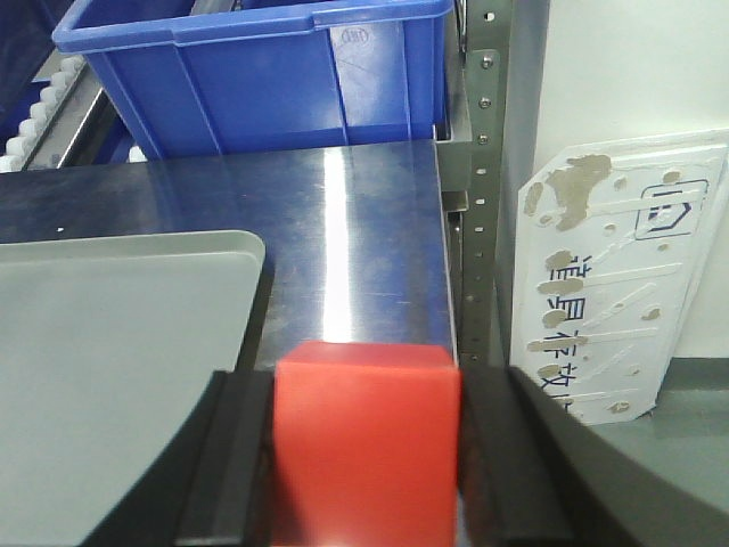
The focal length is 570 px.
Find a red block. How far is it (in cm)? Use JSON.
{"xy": [366, 439], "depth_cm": 10.0}
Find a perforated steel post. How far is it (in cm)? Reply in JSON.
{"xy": [489, 172], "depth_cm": 77.6}
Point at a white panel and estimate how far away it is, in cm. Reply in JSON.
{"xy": [614, 275], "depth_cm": 95.1}
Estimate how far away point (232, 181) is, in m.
0.55
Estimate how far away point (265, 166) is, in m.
0.56
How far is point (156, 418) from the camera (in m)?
0.36
